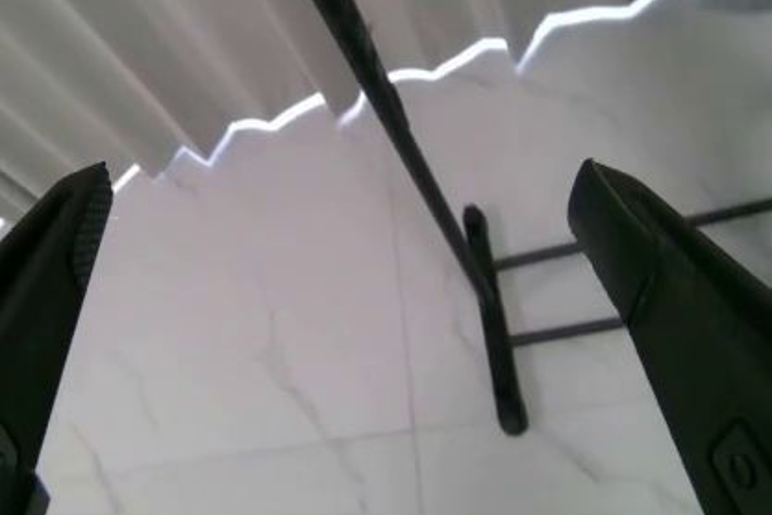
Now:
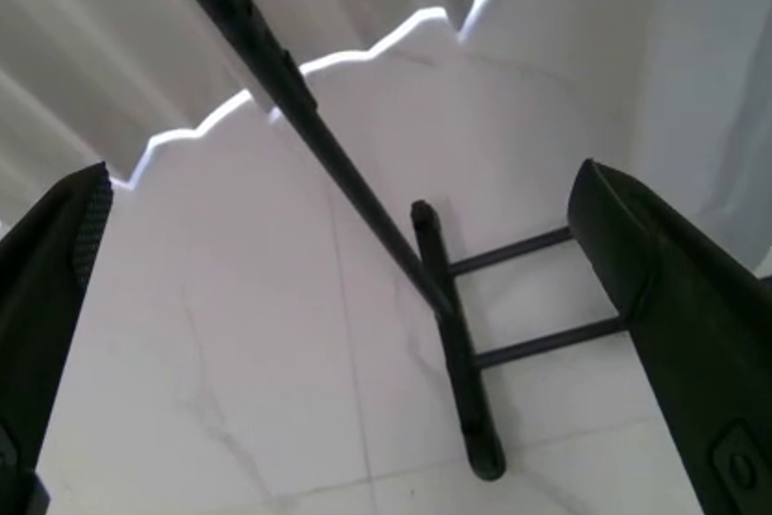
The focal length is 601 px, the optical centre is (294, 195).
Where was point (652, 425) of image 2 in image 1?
[653, 403]
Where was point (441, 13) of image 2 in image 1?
[502, 45]
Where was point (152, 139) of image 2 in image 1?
[232, 125]
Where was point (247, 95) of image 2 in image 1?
[320, 98]
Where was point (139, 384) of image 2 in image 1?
[215, 339]
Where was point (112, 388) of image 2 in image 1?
[190, 340]
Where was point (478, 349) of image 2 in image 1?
[512, 331]
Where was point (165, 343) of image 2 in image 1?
[239, 307]
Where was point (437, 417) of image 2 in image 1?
[474, 384]
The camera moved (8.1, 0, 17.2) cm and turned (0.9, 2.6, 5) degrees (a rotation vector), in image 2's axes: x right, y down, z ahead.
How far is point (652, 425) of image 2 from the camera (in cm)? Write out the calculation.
Same point in image 1: (653, 403)
Lens distortion: small
Corrected for the turn = (653, 403) rotated by (-0.9, -2.6, -5) degrees = (635, 378)
Disparity in y = 378 - 425 = -47 px
Pixels from centre = 378 - 195 = 183 px
Depth = (focal length * move down - pixels from centre * move ahead) / disparity = (601 * 0 - 183 * 17.2) / (-47) = (0 - 3147.6) / (-47) = -3147.6 / (-47) = 67.0 cm
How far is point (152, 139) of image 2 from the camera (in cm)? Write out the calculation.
Same point in image 1: (232, 125)
Lens distortion: small
Corrected for the turn = (232, 125) rotated by (-0.9, -2.6, -5) degrees = (199, 141)
Disparity in x = 199 - 152 = 47 px
Pixels from centre = 199 - 294 = -95 px
Depth = (focal length * move right - pixels from centre * move ahead) / disparity = (601 * 8.1 - (-95) * 17.2) / 47 = (4868.1 - (-1634)) / 47 = 6502.1 / 47 = 138.3 cm
